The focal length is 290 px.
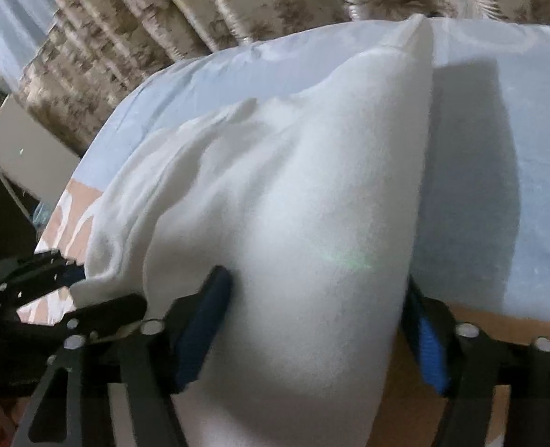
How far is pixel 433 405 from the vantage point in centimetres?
8.6

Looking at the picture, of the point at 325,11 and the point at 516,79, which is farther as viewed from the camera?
the point at 325,11

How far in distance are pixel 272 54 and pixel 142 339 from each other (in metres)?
0.289

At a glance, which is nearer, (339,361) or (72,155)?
(339,361)

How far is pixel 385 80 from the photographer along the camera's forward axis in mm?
105

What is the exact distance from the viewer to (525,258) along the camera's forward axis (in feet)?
0.297

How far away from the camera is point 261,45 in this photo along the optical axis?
28.8cm

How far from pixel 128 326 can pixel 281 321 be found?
10.8 cm

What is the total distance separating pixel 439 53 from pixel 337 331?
206 mm

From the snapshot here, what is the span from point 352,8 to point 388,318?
0.478m

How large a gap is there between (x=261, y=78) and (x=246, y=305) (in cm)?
22.5

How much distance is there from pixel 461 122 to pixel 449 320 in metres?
0.122

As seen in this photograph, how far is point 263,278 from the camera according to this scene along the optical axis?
101 mm

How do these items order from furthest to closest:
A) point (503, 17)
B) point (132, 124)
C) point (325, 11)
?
1. point (325, 11)
2. point (132, 124)
3. point (503, 17)

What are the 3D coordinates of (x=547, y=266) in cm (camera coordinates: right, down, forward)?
(11.7, 2.3, 8.3)

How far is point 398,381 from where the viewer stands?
0.098 meters

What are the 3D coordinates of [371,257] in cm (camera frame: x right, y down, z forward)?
(2.9, 1.1, 8.3)

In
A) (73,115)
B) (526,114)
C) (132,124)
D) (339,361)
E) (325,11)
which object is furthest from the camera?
(73,115)

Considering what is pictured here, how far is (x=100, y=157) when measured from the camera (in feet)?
1.235

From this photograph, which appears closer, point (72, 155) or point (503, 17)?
point (503, 17)

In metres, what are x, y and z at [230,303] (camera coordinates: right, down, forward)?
(-0.017, 0.030, 0.107)

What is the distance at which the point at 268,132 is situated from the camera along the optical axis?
15.1 centimetres

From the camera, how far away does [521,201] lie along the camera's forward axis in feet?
0.328
